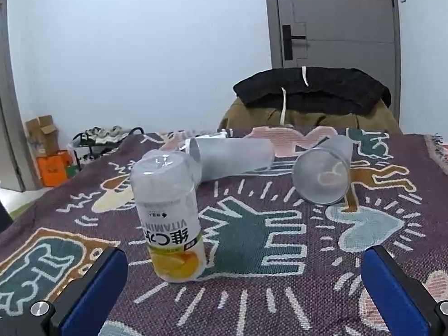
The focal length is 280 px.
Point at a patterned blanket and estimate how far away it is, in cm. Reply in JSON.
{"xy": [443, 219], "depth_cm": 32.2}
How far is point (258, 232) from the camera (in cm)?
36.3
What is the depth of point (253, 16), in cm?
167.0
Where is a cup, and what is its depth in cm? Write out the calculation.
Position in the image: (322, 173)
Edges: (292, 167), (349, 171)
Size in the image = √((349 − 292)² + (171 − 167)²) = 57 px
Actual size ≈ 8.4 cm
Depth = focal length × actual size / size in the image = 280 × 8.4 / 57 = 41.3 cm
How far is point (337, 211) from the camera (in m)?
0.386
